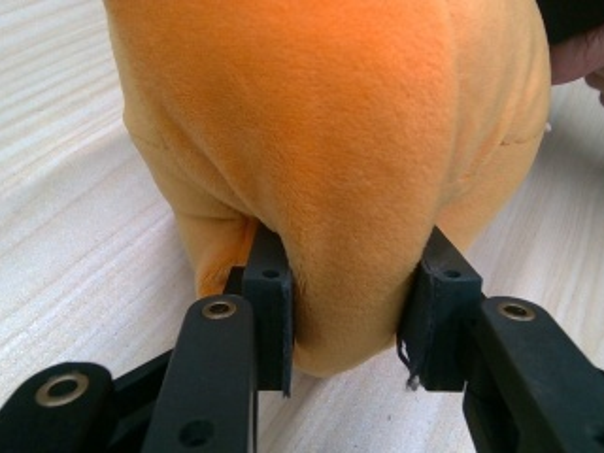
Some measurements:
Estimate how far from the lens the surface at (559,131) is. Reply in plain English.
From where the picture was taken, the surface at (559,131) is about 251 mm away.
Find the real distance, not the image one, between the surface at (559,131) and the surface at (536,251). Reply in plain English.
The Euclidean distance from the surface at (559,131) to the surface at (536,251) measures 110 mm.
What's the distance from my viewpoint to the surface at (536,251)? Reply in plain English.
The camera is separated from the surface at (536,251) by 185 mm.
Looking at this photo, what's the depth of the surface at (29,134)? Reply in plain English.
Along the camera's viewing axis, the surface at (29,134) is 163 mm out.
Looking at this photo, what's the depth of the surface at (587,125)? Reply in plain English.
The z-distance from the camera to the surface at (587,125) is 263 mm.
